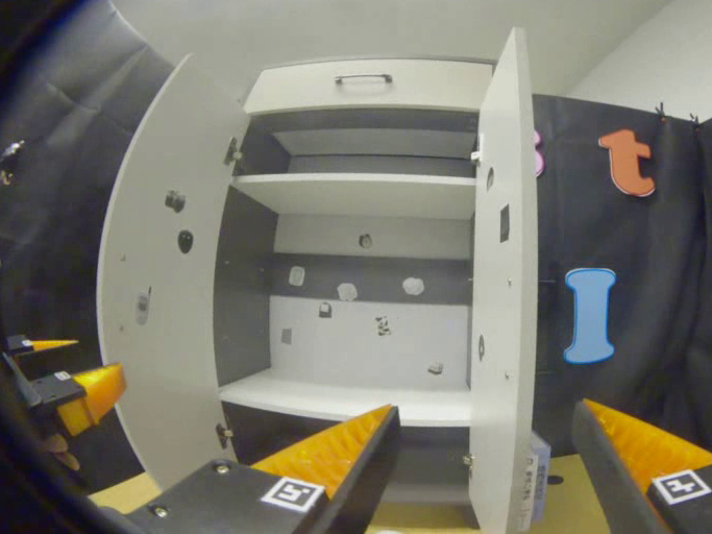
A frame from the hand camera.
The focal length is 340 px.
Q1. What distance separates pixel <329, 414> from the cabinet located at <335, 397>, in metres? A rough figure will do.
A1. 0.11 metres

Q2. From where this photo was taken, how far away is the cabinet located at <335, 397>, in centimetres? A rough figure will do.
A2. 64 centimetres

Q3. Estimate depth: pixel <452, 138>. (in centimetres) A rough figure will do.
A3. 69 centimetres

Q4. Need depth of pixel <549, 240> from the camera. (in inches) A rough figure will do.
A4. 32 inches

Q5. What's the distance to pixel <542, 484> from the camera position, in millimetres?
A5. 433 millimetres

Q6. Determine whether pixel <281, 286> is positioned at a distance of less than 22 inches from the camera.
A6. no

